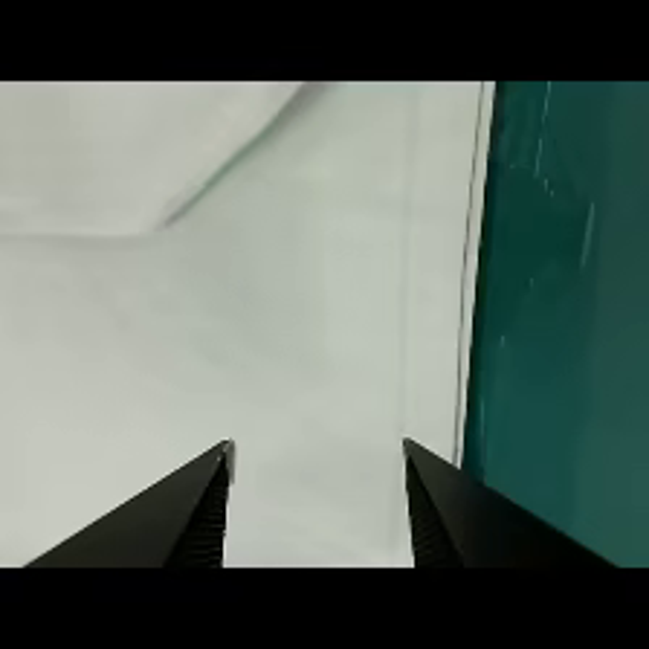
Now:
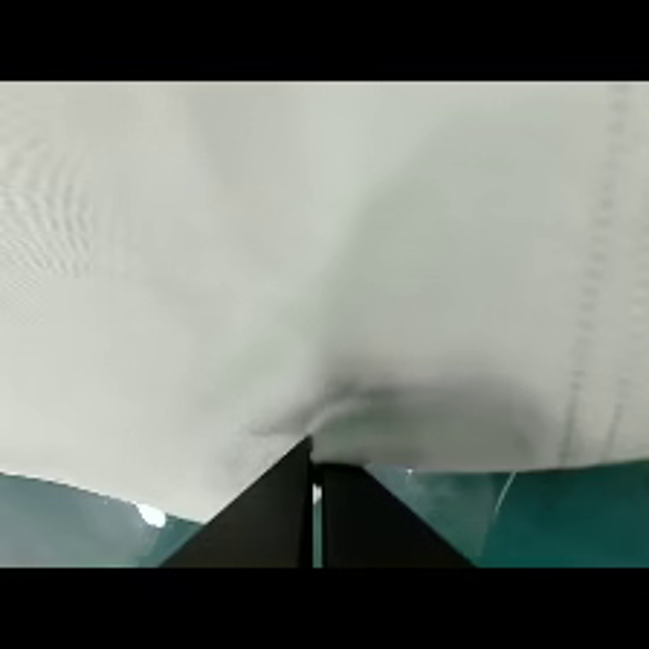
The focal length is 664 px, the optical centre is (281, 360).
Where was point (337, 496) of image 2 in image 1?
on the gripper
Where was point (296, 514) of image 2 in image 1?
on the gripper
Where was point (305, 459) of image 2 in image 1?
on the gripper
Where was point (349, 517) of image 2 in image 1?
on the gripper
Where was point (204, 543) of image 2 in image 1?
on the gripper
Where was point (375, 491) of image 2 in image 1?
on the gripper
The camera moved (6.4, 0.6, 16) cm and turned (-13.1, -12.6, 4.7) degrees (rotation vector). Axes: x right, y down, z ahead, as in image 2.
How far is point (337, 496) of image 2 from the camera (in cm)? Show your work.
Same point in image 1: it moves with the camera, so can't triangulate
Depth by eye ≈ 13.1 cm
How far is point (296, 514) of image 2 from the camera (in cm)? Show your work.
Same point in image 1: it moves with the camera, so can't triangulate
Depth by eye ≈ 12.4 cm
